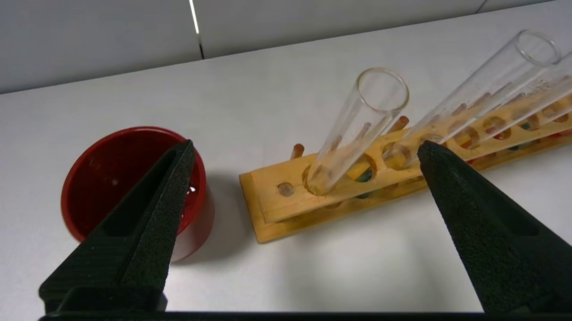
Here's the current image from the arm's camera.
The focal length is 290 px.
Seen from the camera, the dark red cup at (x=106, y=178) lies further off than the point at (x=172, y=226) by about 98 millimeters.
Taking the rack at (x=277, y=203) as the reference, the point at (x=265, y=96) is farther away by 141 millimeters.
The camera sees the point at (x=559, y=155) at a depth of 322 millimeters.
